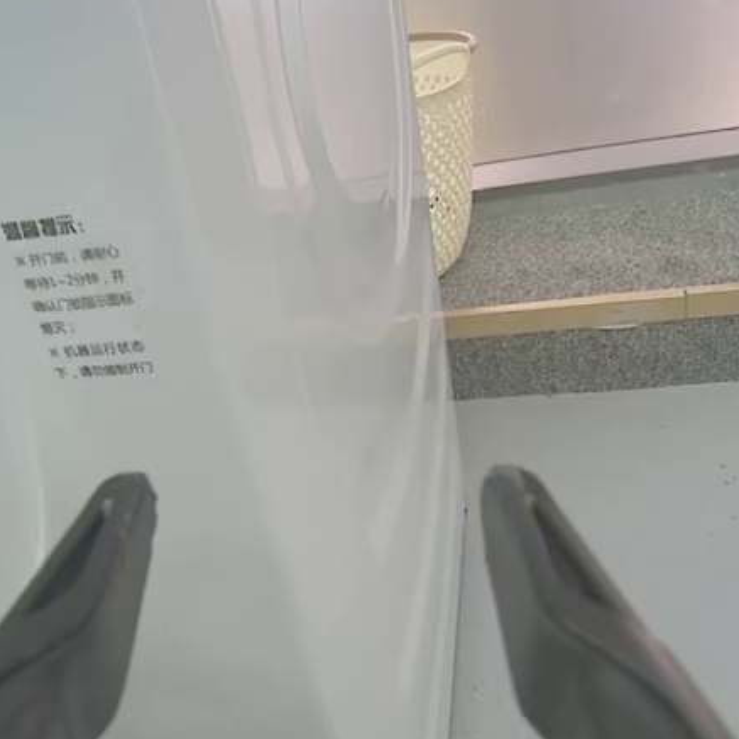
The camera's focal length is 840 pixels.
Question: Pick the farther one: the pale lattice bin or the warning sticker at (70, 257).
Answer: The pale lattice bin

